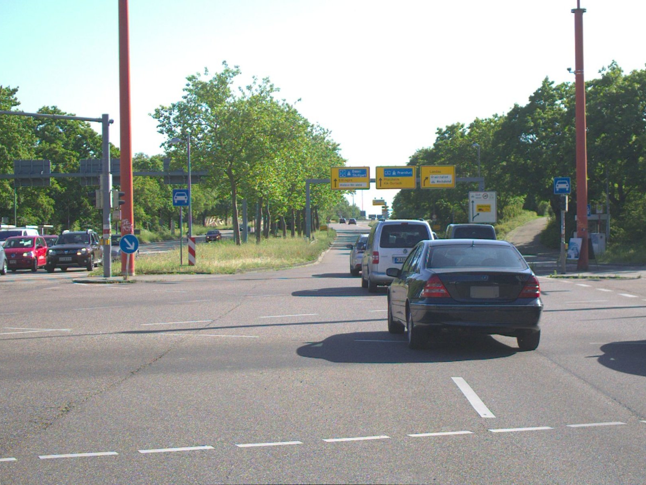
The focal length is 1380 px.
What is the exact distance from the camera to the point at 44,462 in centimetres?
938

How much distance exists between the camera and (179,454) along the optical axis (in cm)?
977

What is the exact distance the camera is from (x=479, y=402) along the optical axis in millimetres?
12547

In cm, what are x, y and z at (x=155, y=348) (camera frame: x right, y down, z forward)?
(-216, 137, 1786)

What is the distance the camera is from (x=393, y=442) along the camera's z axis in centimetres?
1019

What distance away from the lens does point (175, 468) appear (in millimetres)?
9283

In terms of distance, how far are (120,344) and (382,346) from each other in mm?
3515

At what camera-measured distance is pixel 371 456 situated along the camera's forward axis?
9668mm

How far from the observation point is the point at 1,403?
1234 centimetres

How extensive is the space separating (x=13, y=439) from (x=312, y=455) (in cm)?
235

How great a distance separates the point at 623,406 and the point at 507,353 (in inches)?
196

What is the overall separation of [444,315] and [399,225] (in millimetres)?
17381

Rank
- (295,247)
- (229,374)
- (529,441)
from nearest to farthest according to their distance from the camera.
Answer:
(529,441) < (229,374) < (295,247)

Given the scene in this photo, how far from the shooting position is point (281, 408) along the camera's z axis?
39.8ft

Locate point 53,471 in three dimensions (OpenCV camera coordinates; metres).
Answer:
(-1.77, 1.49, 9.07)

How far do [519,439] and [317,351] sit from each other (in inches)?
283

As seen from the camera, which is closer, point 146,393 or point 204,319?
point 146,393

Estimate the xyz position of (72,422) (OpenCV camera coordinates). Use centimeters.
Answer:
(-202, 145, 1118)

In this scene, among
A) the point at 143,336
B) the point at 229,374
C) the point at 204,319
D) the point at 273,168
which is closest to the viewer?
the point at 229,374

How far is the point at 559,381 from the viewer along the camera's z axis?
565 inches

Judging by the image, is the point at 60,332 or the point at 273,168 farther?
the point at 273,168

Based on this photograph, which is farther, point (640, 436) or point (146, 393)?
point (146, 393)

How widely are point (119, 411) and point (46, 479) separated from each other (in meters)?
3.03
